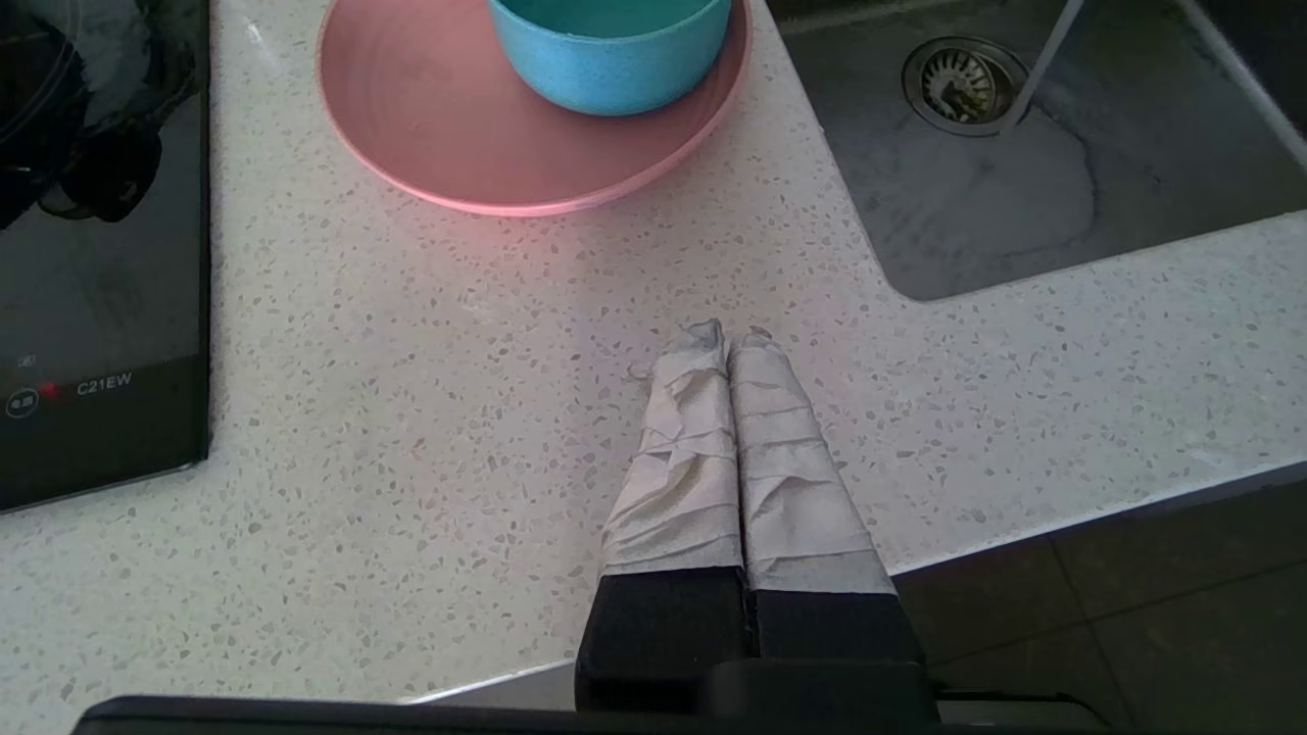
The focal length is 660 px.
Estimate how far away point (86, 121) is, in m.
0.322
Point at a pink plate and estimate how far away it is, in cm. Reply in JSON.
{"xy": [461, 133], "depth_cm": 31.1}
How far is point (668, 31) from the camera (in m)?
0.259
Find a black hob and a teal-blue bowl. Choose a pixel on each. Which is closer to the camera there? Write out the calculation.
Black hob: at (93, 266), depth ≈ 29.4 cm
Teal-blue bowl: at (611, 46), depth ≈ 26.1 cm
Compare the depths: 26.1 < 29.4
Closer: teal-blue bowl
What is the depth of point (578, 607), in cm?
24.6
